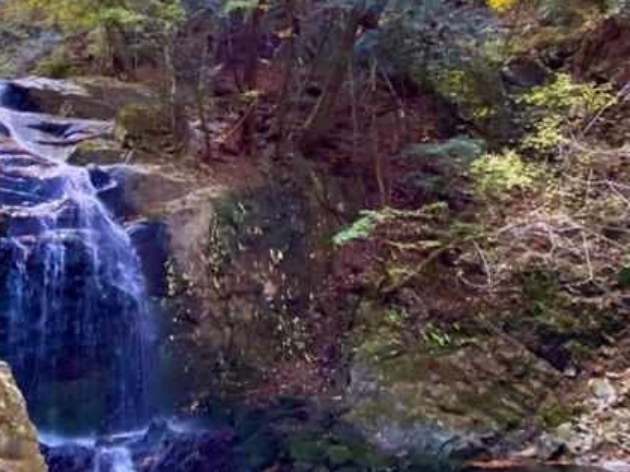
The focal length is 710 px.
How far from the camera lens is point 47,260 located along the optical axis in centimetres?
834

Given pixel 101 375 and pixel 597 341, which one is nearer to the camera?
pixel 101 375

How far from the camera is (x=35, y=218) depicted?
28.1 ft

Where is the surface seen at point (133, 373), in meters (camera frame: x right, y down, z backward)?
(-2.25, 1.66, -8.60)

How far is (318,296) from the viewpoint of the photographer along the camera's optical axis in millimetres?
10389

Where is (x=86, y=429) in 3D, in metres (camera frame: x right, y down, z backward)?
(-2.66, 2.21, -8.09)

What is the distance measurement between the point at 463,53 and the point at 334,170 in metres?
2.82

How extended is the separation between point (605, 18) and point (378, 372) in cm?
811

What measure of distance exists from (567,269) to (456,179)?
7.43 ft

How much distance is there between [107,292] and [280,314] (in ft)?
8.12

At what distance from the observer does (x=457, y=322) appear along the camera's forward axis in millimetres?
10356

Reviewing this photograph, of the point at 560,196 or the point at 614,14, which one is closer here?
the point at 560,196

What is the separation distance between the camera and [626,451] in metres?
8.61

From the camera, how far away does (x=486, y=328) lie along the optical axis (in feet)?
33.8

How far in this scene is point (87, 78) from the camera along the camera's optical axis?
14.5 metres

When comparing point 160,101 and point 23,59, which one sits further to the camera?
point 23,59

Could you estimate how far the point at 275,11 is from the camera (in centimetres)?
1241

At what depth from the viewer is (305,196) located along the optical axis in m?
11.2

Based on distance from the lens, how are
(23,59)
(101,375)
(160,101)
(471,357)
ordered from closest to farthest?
(101,375) → (471,357) → (160,101) → (23,59)

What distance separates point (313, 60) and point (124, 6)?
311cm

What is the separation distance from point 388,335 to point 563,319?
247 cm

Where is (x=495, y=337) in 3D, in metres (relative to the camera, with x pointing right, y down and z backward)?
(2.41, 1.35, -10.24)

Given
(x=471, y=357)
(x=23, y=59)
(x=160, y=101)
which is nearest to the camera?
(x=471, y=357)
